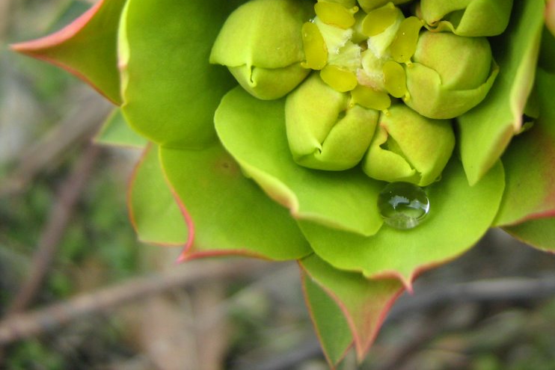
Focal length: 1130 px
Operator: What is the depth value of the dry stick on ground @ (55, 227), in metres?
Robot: ~0.172m
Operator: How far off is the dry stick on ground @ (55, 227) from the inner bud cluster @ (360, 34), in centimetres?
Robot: ~9.5cm
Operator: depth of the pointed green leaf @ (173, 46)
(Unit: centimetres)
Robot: ~9.3cm
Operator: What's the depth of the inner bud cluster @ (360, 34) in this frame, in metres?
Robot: ~0.093m
